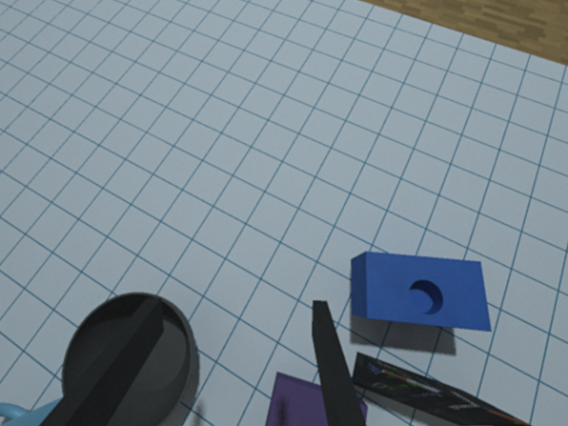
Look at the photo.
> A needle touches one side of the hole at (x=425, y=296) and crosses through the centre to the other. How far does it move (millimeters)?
~29 millimeters.
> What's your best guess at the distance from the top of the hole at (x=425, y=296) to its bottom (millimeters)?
~17 millimeters.
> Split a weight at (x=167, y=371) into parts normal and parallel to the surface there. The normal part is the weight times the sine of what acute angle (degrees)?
~90°.
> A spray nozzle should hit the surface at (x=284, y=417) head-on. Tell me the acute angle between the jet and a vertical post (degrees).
~0°.
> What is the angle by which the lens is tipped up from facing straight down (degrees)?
~16°.
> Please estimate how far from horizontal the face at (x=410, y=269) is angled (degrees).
~0°.
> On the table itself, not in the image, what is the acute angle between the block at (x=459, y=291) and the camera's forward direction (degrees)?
~87°.
